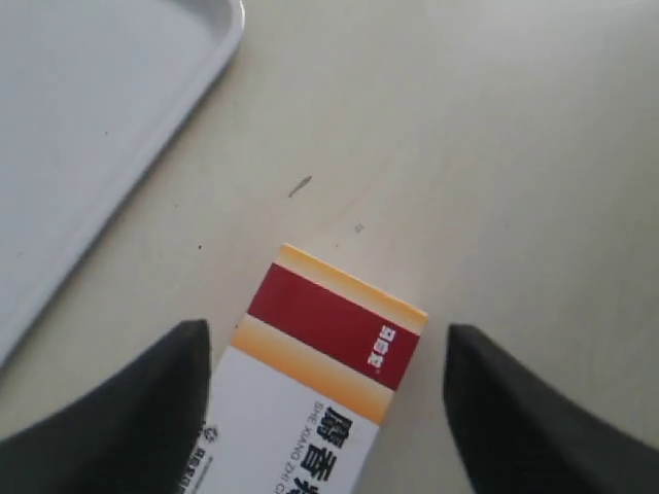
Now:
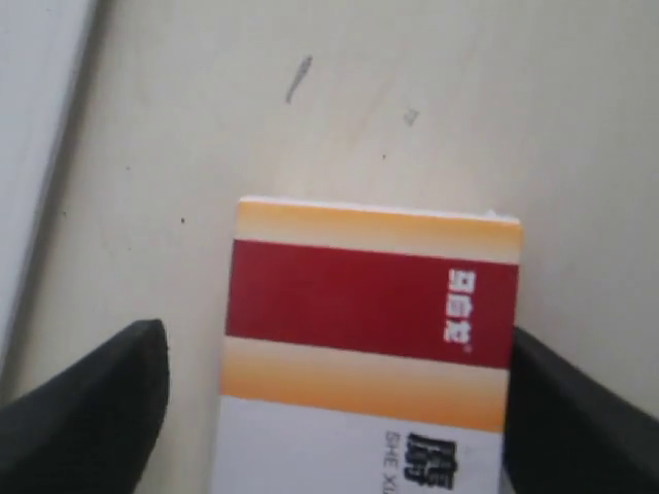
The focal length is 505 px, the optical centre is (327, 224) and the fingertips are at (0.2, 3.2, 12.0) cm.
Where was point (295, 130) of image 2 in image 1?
[288, 214]
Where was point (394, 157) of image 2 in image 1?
[343, 248]
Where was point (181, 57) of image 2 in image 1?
[233, 154]
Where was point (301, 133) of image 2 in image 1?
[291, 217]
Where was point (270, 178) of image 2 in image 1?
[266, 238]
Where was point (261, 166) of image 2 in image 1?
[261, 229]
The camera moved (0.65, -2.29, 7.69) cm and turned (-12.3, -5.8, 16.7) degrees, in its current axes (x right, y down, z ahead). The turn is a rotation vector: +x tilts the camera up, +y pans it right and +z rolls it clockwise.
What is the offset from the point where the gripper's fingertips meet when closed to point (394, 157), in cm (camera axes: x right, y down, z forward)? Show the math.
Match in image 1: (343, 248)
Lens distortion: small
Without the rotation = (343, 248) rotated by (12.3, 5.8, -16.7) degrees = (385, 127)
Shift in y = 127 − 157 = -30 px
Pixels from centre = 127 − 224 = -97 px
Depth = (focal length × move down − pixels from centre × move ahead) / shift = (505 × (-2.29) − (-97) × 7.69) / (-30) = (-1156.45 − (-745.93)) / (-30) = -410.52 / (-30) = 13.7 cm
Right of the camera = (x − centre x) × depth / focal length = (394 − 327) × 13.7 / 505 = 1.8 cm
Down from the camera = (y − centre y) × depth / focal length = (157 − 224) × 13.7 / 505 = -1.8 cm
From the fingertips = (right, down, depth) − fingertips = (1.8, -1.8, 13.7) − (0.2, 3.2, 12.0) = (1.6, -5.0, 1.7) cm
Between the fingers? no
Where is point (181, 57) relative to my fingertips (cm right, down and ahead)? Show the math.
Match in image 1: (233, 154)
Lens distortion: small
Without the rotation = (233, 154) rotated by (12.3, 5.8, -16.7) degrees = (249, 66)
Shift in x = 249 − 181 = 68 px
Pixels from centre = 249 − 327 = -78 px
Depth = (focal length × move right − pixels from centre × move ahead) / shift = (505 × 0.65 − (-78) × 7.69) / 68 = (328.25 − (-599.82)) / 68 = 928.07 / 68 = 13.6 cm
Right of the camera = (x − centre x) × depth / focal length = (181 − 327) × 13.6 / 505 = -3.9 cm
Down from the camera = (y − centre y) × depth / focal length = (57 − 224) × 13.6 / 505 = -4.5 cm
From the fingertips = (right, down, depth) − fingertips = (-3.9, -4.5, 13.6) − (0.2, 3.2, 12.0) = (-4.1, -7.7, 1.6) cm
Between the fingers? no
